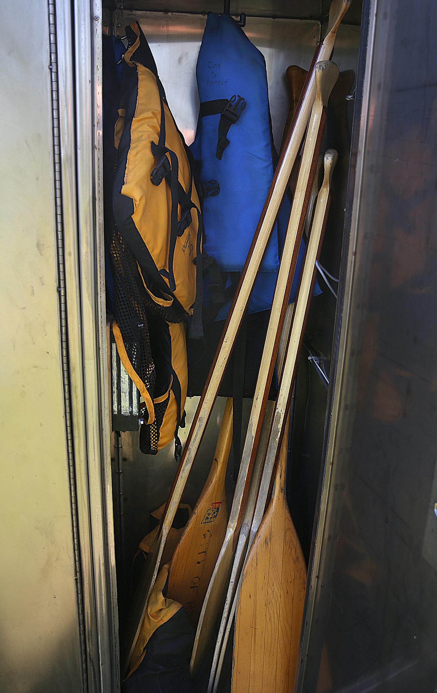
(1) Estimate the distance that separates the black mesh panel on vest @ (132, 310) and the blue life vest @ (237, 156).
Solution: 15.6 inches.
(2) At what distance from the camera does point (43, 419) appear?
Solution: 41.7 inches.
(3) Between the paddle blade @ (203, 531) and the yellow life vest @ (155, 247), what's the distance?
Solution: 26.3 inches.
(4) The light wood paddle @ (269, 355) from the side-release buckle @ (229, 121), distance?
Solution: 19.0 inches.
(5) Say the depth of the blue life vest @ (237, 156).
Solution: 48.9 inches.
